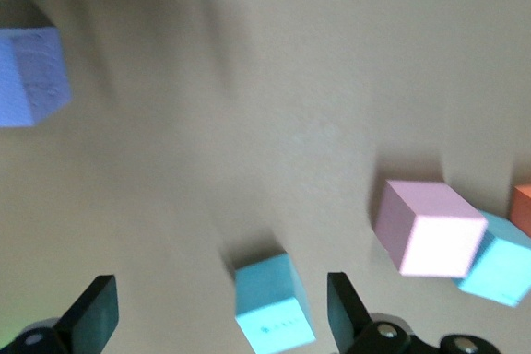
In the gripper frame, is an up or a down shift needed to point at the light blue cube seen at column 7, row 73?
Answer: up
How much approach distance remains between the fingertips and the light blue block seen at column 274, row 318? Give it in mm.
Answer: 147mm
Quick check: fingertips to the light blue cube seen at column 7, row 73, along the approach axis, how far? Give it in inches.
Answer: 3.3in
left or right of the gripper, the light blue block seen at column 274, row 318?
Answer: right
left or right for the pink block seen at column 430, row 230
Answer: right
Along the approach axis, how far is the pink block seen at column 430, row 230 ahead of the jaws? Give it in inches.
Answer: 4.8in
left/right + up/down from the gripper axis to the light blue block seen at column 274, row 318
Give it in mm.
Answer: 38mm right, then 113mm down
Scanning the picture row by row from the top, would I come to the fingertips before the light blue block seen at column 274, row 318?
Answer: yes
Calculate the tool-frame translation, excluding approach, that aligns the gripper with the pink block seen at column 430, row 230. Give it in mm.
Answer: 161mm right, then 20mm down
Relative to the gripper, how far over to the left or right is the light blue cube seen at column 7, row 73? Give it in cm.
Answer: 14.6cm left
